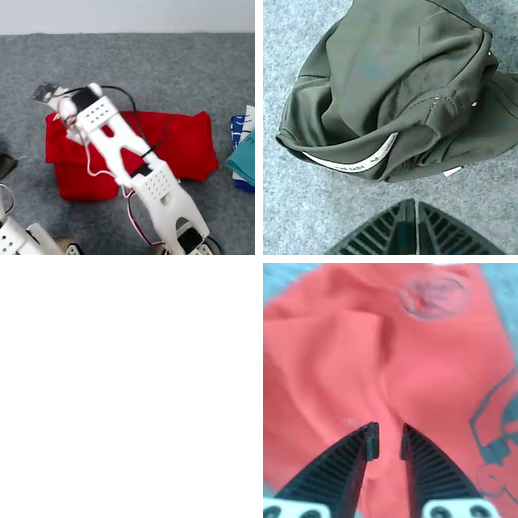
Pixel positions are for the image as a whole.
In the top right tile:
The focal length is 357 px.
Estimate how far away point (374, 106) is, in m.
0.20
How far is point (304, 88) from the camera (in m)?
0.27
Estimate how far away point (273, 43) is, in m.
0.35
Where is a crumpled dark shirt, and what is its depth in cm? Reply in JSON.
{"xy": [398, 60], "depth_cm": 19.5}
